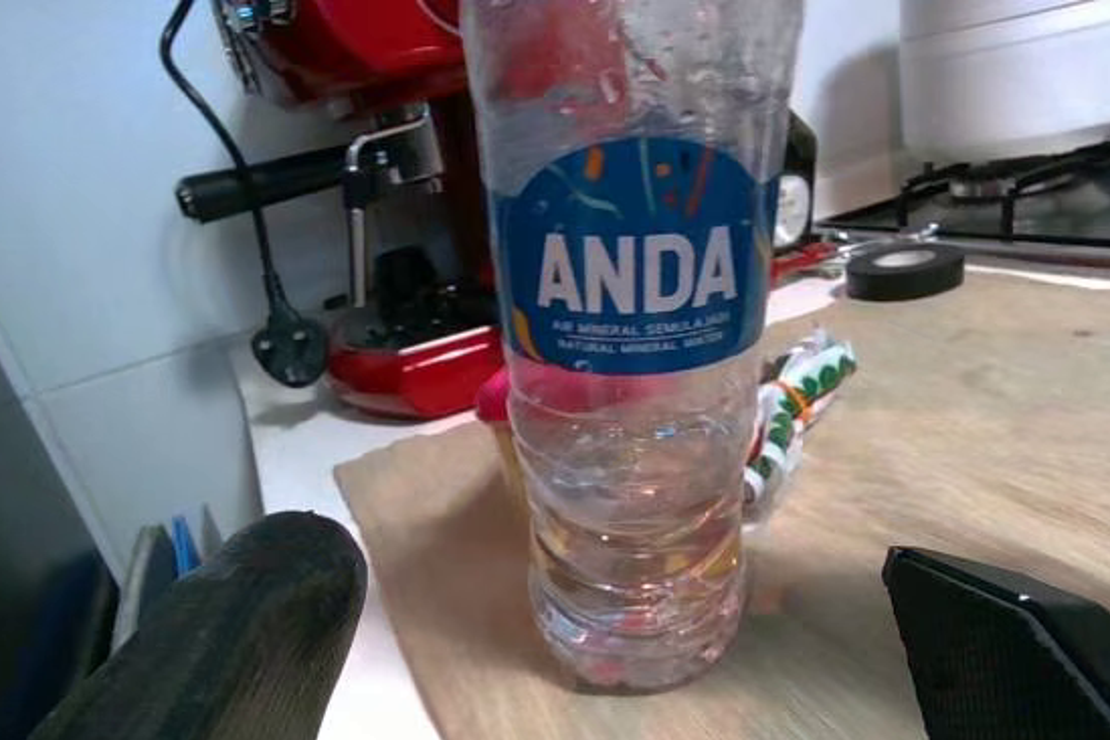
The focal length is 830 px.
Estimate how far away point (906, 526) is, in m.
0.27
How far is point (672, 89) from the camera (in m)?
0.15
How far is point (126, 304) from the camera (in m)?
0.58
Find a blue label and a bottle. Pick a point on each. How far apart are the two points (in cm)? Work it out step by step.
Blue label: at (635, 251), depth ≈ 16.5 cm
Bottle: at (631, 116), depth ≈ 15.3 cm
Gap across the image ≈ 2.2 cm
Depth gap = 16.5 − 15.3 = 1.2 cm
Distance = √(gap across the image² + depth gap²) = √(2.2² + 1.2²) = 2.5 cm
